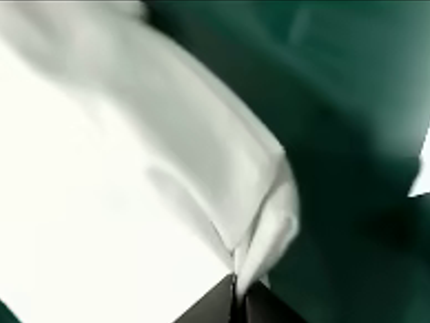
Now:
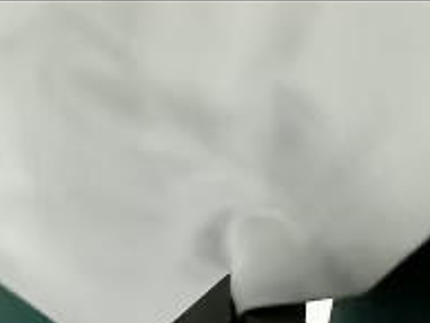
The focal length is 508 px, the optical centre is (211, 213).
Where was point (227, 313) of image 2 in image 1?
on the gripper
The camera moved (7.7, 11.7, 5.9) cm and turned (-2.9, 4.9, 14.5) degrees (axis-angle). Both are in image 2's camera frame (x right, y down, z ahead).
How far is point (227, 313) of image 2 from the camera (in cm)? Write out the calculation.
Same point in image 1: it moves with the camera, so can't triangulate
Depth ≈ 13.5 cm
